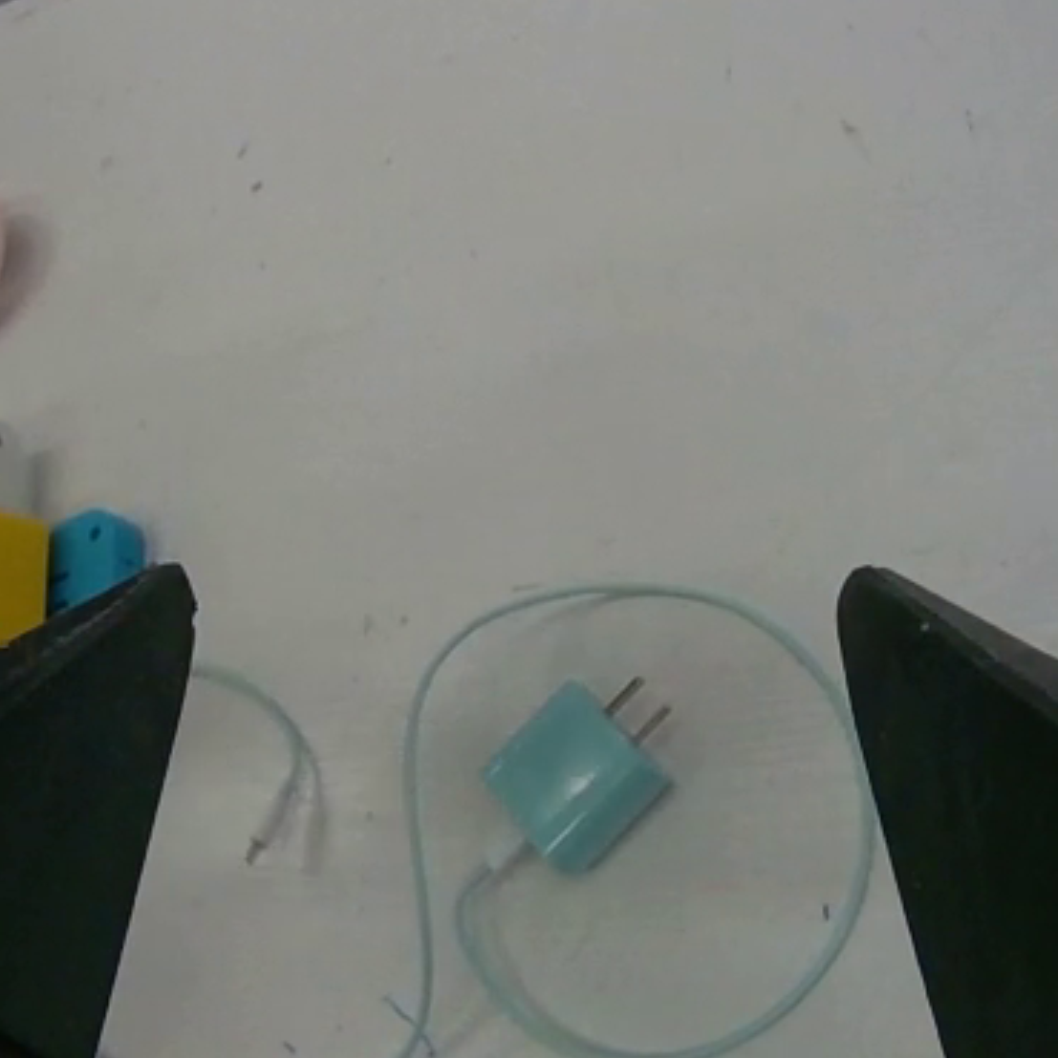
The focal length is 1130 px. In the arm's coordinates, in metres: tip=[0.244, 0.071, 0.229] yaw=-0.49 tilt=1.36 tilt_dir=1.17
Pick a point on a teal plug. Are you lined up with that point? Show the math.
Teal plug: pixel (574, 781)
Where the gripper would land if it went straight down: (820, 833)
Error right in the image ≈ -0.066 m
Error up in the image ≈ 0.016 m
Image right, in the arm's axes = (cos(yaw), sin(yaw)) = (cos(-0.49), sin(-0.49)) = (0.882, -0.471)
Image up, in the arm's axes = (-sin(yaw), cos(yaw)) = (0.471, 0.882)
Move = error right * image right + error up * image up = -0.066 * (0.882, -0.471) + 0.016 * (0.471, 0.882) = (-0.051, 0.045) m
New position = tip + move = (0.244, 0.071) + (-0.051, 0.045) = (0.193, 0.116) m
Length of the move = sqrt((-0.051)^2 + 0.045^2) = 0.068 m
Lined up (within 0.02 m)? 0.068 >= 0.02, so no
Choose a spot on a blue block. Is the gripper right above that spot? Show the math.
Blue block: pixel (96, 546)
Where the gripper would land if it went straight down: (820, 833)
Error right in the image ≈ -0.271 m
Error up in the image ≈ 0.126 m
Image right, in the arm's axes = (cos(yaw), sin(yaw)) = (cos(-0.49), sin(-0.49)) = (0.882, -0.471)
Image up, in the arm's axes = (-sin(yaw), cos(yaw)) = (0.471, 0.882)
Move = error right * image right + error up * image up = -0.271 * (0.882, -0.471) + 0.126 * (0.471, 0.882) = (-0.180, 0.239) m
New position = tip + move = (0.244, 0.071) + (-0.180, 0.239) = (0.064, 0.310) m
Length of the move = sqrt((-0.180)^2 + 0.239^2) = 0.299 m
Lined up (within 0.02 m)? 0.299 >= 0.02, so no
